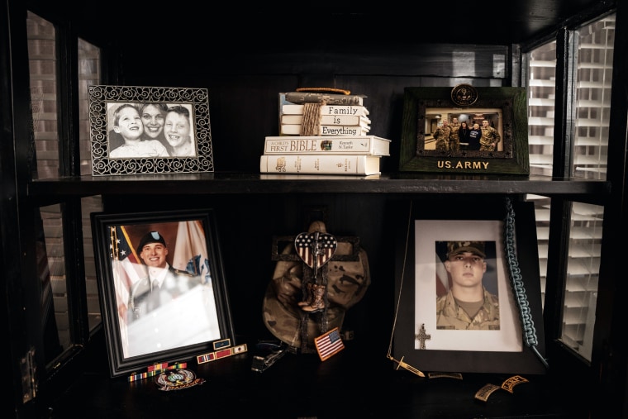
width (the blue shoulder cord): 2 cm
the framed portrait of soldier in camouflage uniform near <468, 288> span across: 26 cm
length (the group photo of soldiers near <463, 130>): 14 cm
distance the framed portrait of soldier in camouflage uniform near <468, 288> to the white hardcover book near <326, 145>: 37 cm
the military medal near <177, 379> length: 8 cm
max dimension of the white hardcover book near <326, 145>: 22 cm
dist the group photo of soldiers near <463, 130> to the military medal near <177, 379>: 68 cm
